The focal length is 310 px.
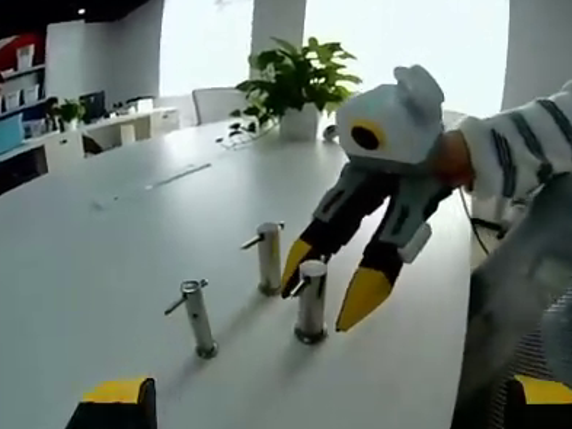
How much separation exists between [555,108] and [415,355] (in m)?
0.271

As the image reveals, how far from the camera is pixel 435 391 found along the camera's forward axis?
0.172 m

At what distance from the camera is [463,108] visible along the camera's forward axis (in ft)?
6.696

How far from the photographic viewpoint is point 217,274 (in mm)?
314

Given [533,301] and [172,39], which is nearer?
[533,301]

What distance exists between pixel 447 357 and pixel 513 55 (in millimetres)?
2507

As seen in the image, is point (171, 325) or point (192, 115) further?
point (192, 115)

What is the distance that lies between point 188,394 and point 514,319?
285mm

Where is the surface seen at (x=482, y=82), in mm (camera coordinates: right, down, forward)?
(1460, -1082, 1881)

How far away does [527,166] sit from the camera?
8.38 inches

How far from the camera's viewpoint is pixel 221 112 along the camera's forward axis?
184.5 centimetres

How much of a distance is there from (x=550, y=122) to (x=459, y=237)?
8.85 inches

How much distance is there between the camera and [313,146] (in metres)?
0.928

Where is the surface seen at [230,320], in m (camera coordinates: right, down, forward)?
(-0.049, 0.089, 0.249)

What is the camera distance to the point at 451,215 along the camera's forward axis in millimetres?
455

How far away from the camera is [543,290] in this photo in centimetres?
20.9

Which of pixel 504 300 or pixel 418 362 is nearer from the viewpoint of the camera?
pixel 418 362

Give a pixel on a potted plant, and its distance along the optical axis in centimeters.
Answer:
(296, 74), 93.6 centimeters
